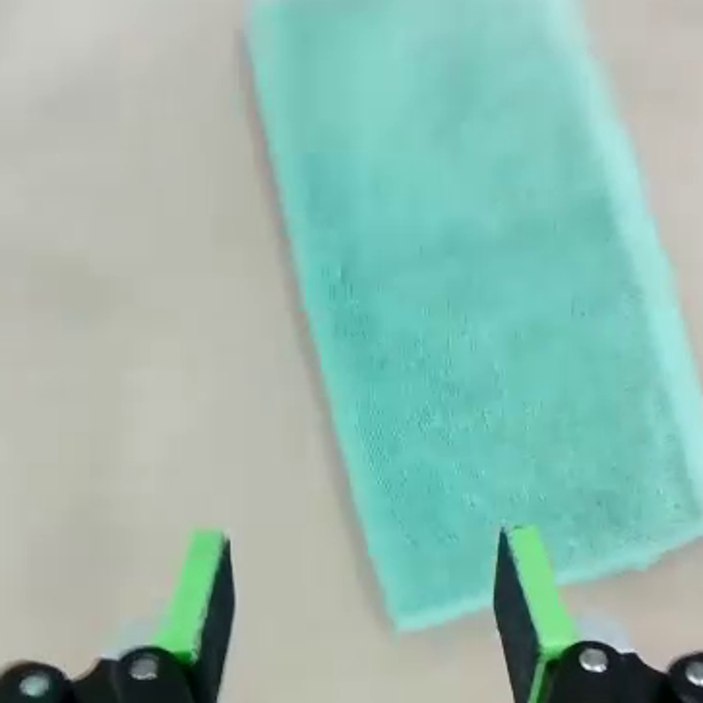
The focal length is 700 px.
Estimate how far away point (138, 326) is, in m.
0.389
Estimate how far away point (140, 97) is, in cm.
39.3
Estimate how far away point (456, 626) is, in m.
0.351
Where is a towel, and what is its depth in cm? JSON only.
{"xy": [483, 254], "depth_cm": 35.2}
